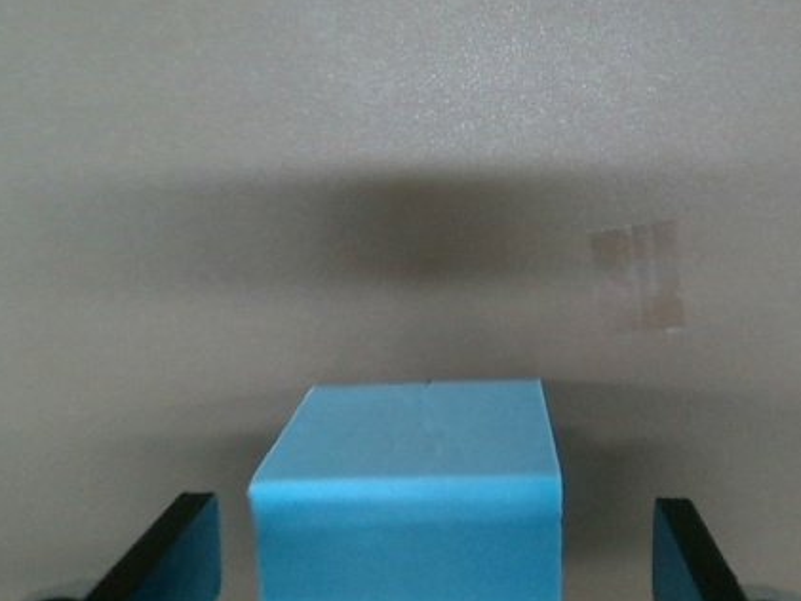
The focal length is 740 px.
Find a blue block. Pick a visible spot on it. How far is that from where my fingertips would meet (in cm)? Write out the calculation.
Where the fingertips would meet: pixel (439, 511), depth: about 16.4 cm
Blue block: pixel (406, 501), depth: about 14.0 cm
Ahead = object depth - fingertip depth = 14.0 - 16.4 = -2.4 cm
Right of the fingertips: about -0.5 cm
Down from the fingertips: about -1.1 cm
Distance = sqrt(ahead^2 + right^2 + down^2) = sqrt((-2.4)^2 + (-0.5)^2 + (-1.1)^2) = 2.7 cm
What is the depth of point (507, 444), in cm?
15.8
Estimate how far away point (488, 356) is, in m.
0.199
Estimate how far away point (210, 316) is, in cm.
19.2
